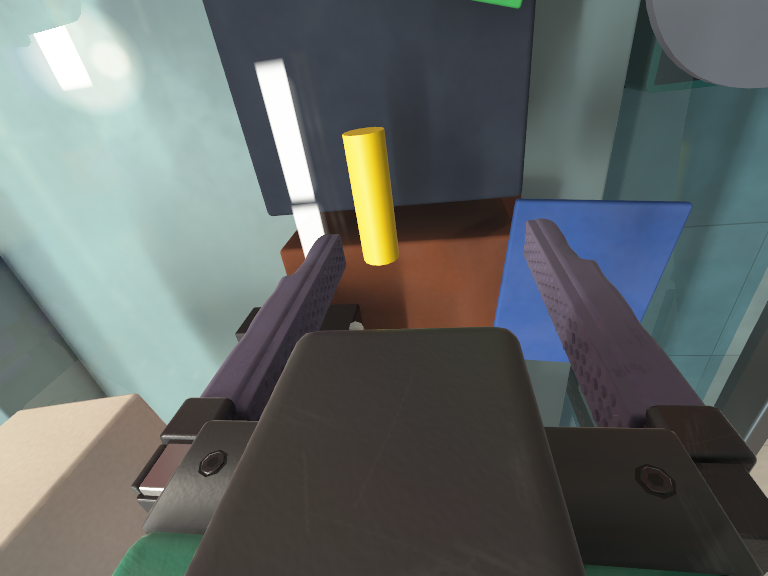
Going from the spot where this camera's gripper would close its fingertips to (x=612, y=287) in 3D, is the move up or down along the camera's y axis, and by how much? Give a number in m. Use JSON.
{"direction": "down", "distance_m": 0.020}

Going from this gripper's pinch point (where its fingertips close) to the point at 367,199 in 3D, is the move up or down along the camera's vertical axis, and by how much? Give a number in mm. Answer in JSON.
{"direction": "up", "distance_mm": 32}

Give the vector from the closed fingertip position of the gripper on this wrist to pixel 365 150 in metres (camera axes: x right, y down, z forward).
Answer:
(-0.031, -0.056, 0.035)

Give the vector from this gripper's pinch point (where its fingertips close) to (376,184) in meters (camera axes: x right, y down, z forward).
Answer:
(-0.025, -0.040, 0.046)

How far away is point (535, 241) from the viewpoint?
141mm

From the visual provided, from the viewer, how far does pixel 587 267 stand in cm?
11.7

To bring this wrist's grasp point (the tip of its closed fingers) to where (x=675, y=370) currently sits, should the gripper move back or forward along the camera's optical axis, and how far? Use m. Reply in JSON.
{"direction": "back", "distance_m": 0.088}

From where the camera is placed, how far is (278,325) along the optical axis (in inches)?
4.39

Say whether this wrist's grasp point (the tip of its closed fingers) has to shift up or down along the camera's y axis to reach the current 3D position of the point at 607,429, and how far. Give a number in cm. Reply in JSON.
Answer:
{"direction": "down", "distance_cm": 4.2}

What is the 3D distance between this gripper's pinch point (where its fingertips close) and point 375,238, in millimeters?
69

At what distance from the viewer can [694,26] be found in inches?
6.24

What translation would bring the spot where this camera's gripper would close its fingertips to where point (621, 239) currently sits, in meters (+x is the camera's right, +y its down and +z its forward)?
(0.127, -0.010, 0.063)

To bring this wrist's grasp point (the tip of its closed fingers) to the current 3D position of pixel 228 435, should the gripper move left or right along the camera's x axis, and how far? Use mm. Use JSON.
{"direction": "left", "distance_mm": 49}

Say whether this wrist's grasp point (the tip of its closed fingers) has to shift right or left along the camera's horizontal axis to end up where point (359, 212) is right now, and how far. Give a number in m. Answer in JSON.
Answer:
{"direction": "left", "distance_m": 0.036}

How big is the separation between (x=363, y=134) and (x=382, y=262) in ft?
0.26

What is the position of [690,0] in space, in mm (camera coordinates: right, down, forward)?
(129, -121, 154)

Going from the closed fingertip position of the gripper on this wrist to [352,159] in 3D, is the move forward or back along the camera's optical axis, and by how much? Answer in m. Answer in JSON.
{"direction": "forward", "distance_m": 0.041}

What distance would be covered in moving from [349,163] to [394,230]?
5.0 centimetres

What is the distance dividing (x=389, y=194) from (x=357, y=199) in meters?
0.02

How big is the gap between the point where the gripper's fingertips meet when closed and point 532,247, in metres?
0.04
